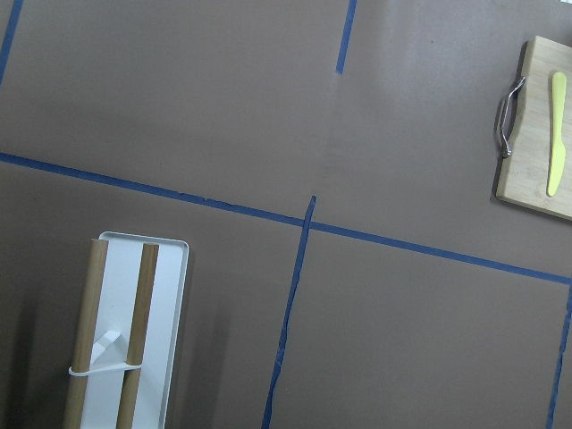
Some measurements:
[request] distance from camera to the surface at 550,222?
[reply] That's 59.2 centimetres.
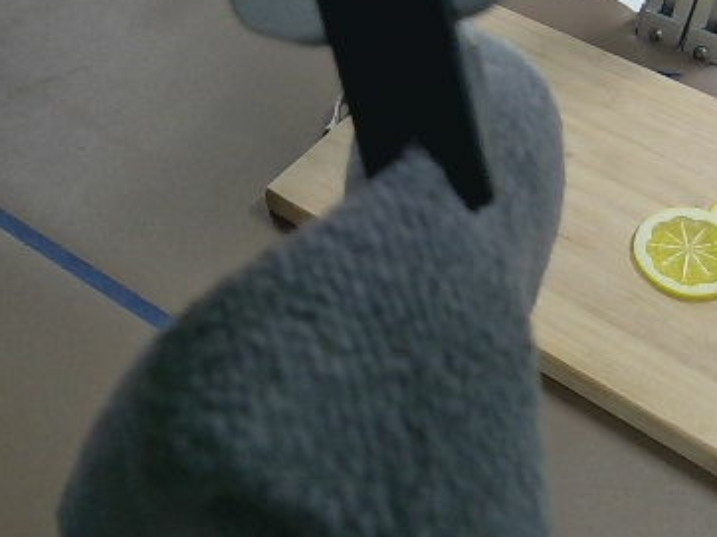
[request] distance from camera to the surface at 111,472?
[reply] That's 15.5 centimetres.
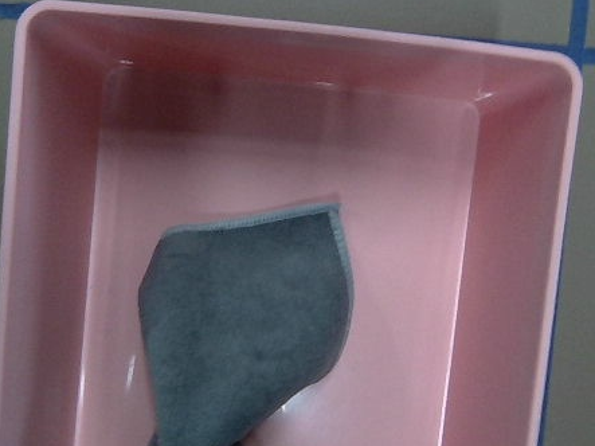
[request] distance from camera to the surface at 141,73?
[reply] That's 35.8 centimetres.
